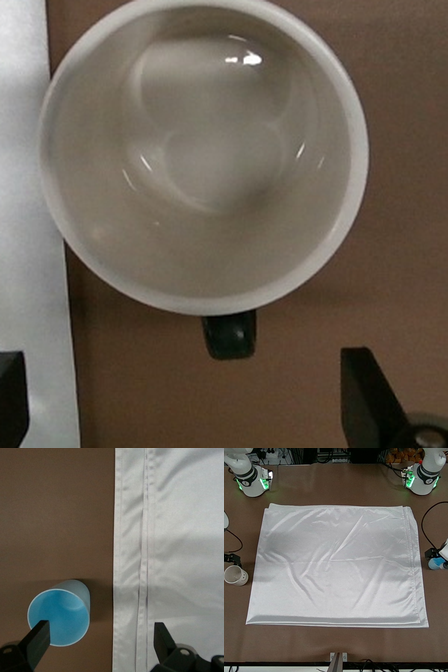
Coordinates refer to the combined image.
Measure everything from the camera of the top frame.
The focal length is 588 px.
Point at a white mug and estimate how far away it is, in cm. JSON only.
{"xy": [202, 153], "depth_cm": 25.2}
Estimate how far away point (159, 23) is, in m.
0.230
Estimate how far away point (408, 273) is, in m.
0.257
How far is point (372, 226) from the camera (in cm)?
25.4
